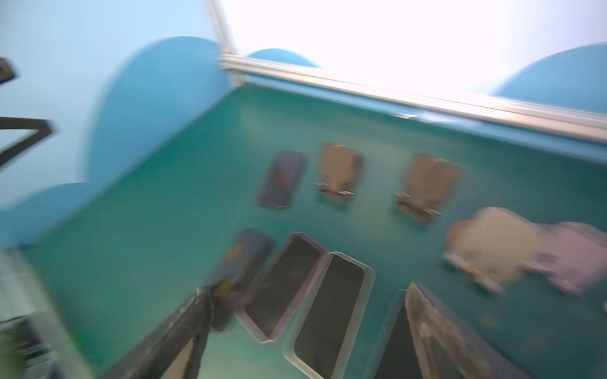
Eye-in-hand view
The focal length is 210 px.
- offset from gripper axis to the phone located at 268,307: left 2.1in, down 8.8in
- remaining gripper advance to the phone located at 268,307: 6.1in
